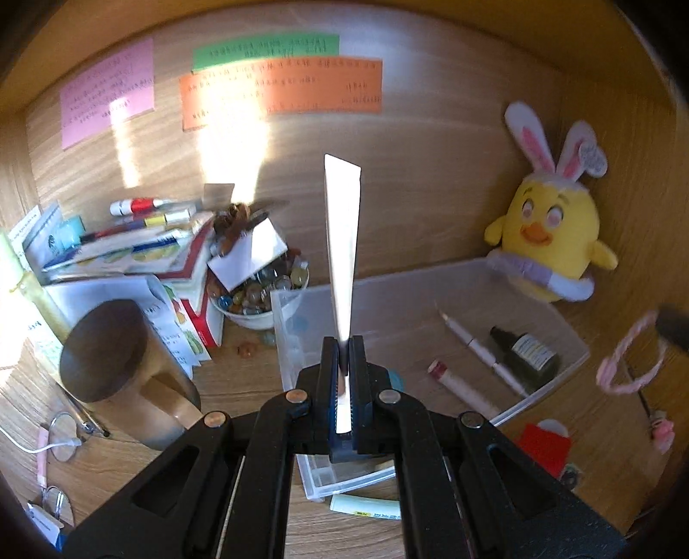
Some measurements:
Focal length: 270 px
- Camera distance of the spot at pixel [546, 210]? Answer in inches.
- 9.9 inches
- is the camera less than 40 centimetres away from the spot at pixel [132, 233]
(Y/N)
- Y
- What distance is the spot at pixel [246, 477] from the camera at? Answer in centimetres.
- 4.3 centimetres
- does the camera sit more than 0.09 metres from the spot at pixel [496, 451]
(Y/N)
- N
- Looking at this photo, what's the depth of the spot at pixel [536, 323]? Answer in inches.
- 8.9 inches
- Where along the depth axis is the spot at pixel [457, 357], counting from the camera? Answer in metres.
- 0.253 metres
